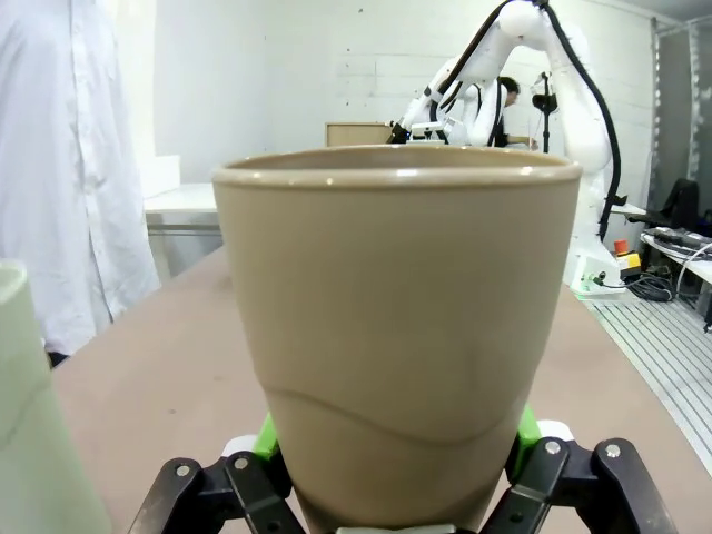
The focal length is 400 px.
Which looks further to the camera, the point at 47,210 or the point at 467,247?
the point at 47,210

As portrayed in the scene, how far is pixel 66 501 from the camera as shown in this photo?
0.460 feet

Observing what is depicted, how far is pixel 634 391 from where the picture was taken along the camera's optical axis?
315 mm

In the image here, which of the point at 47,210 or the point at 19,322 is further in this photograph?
the point at 47,210

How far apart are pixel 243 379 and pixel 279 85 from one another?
3559 millimetres

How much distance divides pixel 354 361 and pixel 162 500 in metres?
0.062

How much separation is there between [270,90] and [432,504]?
380.2cm

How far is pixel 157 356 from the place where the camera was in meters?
0.372

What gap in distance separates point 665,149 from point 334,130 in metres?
3.211

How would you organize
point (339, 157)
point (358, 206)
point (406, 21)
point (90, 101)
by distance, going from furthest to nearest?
1. point (406, 21)
2. point (90, 101)
3. point (339, 157)
4. point (358, 206)

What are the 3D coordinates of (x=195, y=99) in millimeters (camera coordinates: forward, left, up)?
(2068, 1000, 1115)

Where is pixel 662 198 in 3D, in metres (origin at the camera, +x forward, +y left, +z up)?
(3.105, -2.908, 0.868)

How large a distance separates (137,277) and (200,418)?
50.5cm

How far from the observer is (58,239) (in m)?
0.485

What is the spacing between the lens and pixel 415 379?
6.6 centimetres

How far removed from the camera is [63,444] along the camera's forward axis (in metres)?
0.147

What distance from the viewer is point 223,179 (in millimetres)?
62

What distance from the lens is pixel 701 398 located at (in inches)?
18.95

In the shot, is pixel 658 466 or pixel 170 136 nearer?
pixel 658 466

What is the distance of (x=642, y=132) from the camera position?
3171mm

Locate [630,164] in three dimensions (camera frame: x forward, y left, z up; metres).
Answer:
(3.315, -2.684, 1.246)

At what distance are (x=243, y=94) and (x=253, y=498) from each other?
10.380 ft

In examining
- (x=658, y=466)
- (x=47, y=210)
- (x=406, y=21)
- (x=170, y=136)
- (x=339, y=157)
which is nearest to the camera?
(x=339, y=157)
